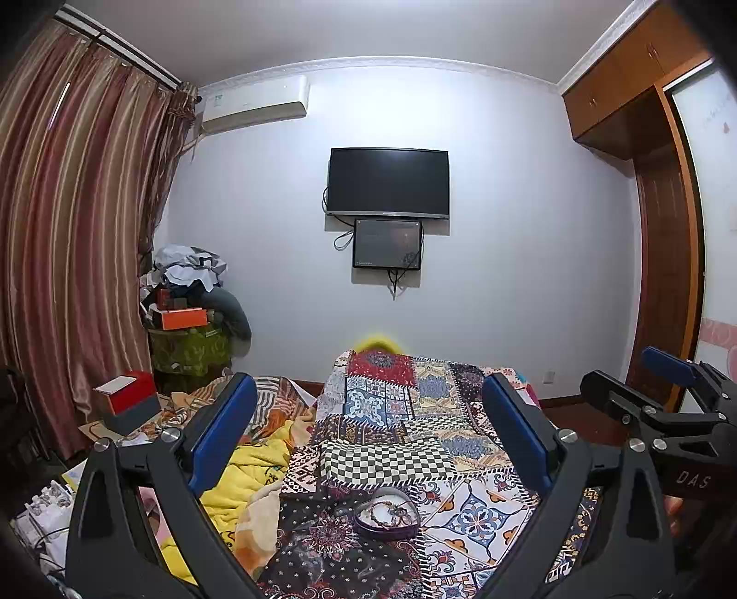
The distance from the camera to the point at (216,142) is 1.71 meters.
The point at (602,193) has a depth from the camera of 1.54 meters.
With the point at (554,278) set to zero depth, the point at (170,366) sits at -0.26 meters.
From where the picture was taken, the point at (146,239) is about 1.54 meters away.
